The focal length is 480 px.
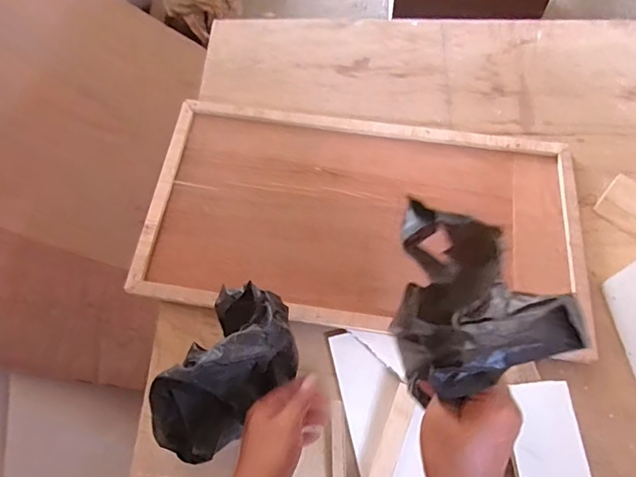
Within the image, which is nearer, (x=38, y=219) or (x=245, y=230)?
(x=245, y=230)

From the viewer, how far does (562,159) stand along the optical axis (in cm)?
72.2

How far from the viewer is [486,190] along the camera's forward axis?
715mm

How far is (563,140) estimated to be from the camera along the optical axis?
750 millimetres

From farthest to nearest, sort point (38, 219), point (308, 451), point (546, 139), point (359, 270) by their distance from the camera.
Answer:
point (38, 219)
point (546, 139)
point (359, 270)
point (308, 451)

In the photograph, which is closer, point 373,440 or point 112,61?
point 373,440

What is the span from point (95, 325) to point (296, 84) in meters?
0.74

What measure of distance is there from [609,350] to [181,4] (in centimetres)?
157.3

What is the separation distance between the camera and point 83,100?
1.27m

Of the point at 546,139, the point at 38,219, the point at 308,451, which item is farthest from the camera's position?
the point at 38,219

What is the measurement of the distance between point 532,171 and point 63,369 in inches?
38.71

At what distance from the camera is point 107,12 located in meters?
1.40

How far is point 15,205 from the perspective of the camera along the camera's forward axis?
111.1 centimetres

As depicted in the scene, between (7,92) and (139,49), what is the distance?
1.495ft

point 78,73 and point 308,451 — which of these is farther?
point 78,73

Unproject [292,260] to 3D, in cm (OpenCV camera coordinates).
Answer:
(-3.6, 3.2, 68.4)

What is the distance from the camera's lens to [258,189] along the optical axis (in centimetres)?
72.1

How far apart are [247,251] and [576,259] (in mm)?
456

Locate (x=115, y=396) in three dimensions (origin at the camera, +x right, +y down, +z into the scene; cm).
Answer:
(-44.8, 35.0, 106.3)

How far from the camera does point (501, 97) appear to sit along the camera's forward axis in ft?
2.57

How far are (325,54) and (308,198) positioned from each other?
299 millimetres

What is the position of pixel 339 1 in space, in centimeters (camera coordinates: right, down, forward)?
(8.2, -89.0, 179.8)

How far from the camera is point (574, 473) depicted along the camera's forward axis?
53.7 centimetres
